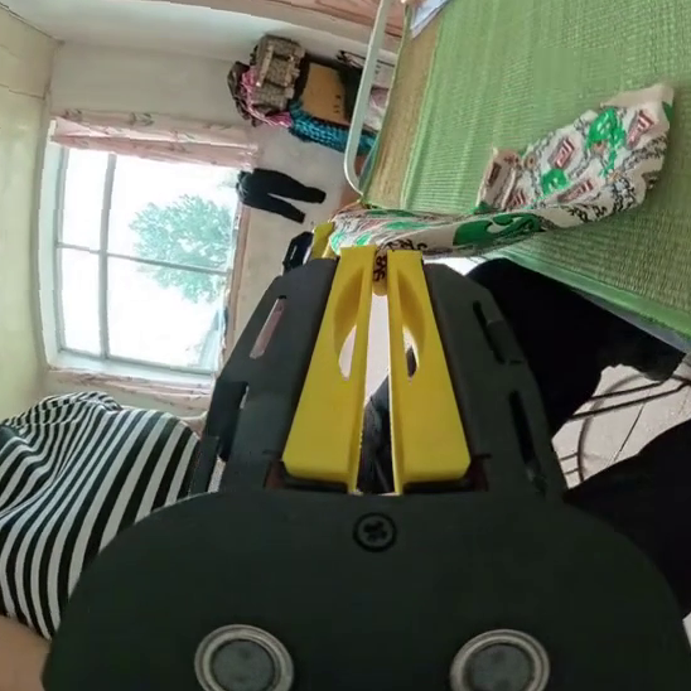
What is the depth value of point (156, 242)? 349.7 centimetres
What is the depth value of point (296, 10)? 170.9 centimetres
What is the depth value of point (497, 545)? 5.0 centimetres
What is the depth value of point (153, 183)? 319.3 centimetres
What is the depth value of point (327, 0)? 155.2 centimetres
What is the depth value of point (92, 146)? 268.7 centimetres
